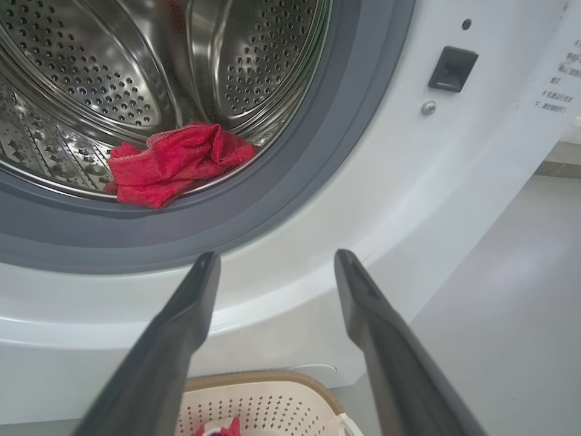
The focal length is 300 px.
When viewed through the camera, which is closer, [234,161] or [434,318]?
[234,161]

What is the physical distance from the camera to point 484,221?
234 mm

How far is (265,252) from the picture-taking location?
231mm

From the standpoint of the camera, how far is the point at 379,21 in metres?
0.135

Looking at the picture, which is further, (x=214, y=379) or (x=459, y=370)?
(x=459, y=370)

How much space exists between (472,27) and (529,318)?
0.733 meters

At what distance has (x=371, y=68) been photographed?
0.491 ft

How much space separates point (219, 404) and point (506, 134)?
366 mm

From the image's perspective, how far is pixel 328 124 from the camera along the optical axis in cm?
16.7

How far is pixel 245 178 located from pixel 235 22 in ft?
0.958

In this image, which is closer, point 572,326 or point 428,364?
point 428,364

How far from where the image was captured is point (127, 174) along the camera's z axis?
8.49 inches

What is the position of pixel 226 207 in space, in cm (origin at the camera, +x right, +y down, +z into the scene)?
(-4.8, -0.7, 21.5)

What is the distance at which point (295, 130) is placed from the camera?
19.9cm

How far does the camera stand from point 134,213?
229 mm

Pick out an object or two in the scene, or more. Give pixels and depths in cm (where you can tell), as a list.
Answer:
- grey ring (277, 200)
- printed label (574, 66): 15.5 cm
- perforated steel drum (89, 78): 41.8 cm
- red garment (173, 162): 23.5 cm

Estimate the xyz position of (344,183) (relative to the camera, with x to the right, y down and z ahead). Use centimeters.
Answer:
(3.6, -2.3, 20.2)

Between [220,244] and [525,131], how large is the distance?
0.207m
